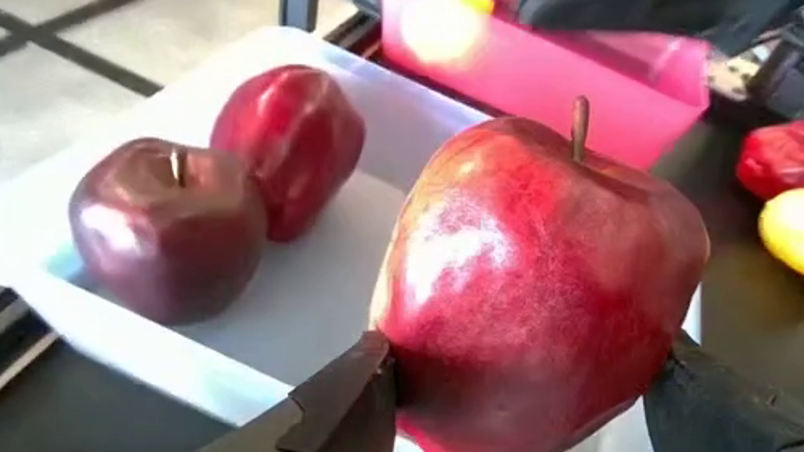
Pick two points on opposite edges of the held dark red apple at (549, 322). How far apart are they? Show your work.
Actual span ≈ 5.6 cm
Edge pixels: (412, 190), (632, 402)
Span in pixels = √((632 − 412)² + (402 − 190)²) = 306 px
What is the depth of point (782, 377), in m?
0.32
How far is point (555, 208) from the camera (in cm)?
8.5
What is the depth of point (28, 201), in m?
0.17
